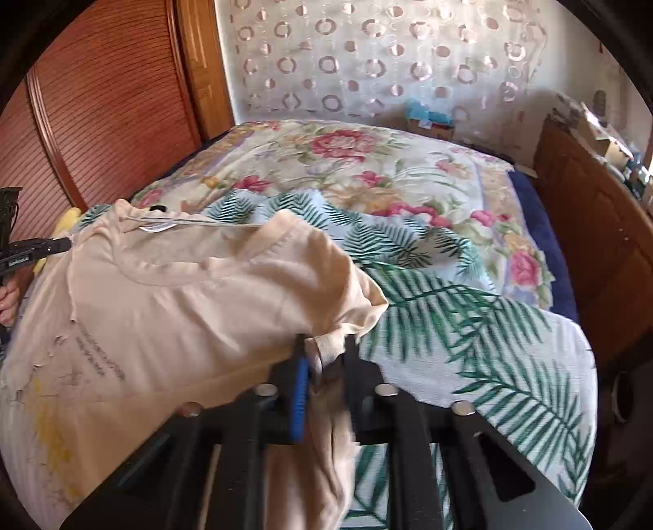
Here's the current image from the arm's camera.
From where the picture was taken, the surface at (279, 462) is about 3.2 inches away.
Measured from the camera, the surface at (182, 351) is 4.4 inches away.
Of the surface at (360, 438) and the surface at (217, 191), the one nearer the lens is the surface at (360, 438).
Given the surface at (255, 342) and the surface at (312, 122), the farther one from the lens is the surface at (312, 122).
From where the picture was taken, the surface at (245, 166) is about 31.8 inches away.
The direct distance between the surface at (217, 191) and the surface at (182, 351) works out to 28.2 inches.
